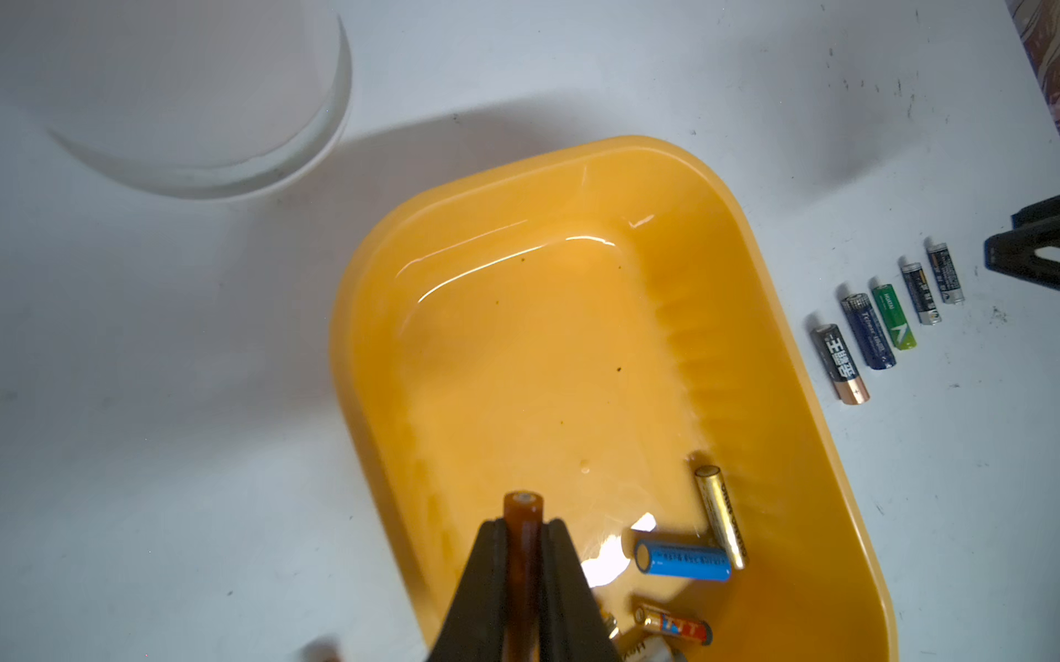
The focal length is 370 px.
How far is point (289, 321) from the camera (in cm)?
16.3
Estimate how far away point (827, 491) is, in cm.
16.1
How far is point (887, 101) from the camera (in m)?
0.287
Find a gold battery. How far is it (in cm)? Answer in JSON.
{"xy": [720, 519], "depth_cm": 19.7}
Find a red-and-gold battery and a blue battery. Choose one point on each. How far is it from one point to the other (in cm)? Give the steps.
Red-and-gold battery: pixel (672, 624), depth ≈ 18.6 cm
Blue battery: pixel (682, 561), depth ≈ 18.7 cm
Gap in the image plane ≈ 3.0 cm
Depth gap = 18.7 - 18.6 = 0.1 cm
Straight-line distance = sqrt(gap in the image plane^2 + depth gap^2) = sqrt(3.0^2 + 0.1^2) = 3.0 cm
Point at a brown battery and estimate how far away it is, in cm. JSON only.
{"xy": [522, 508], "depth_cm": 8.4}
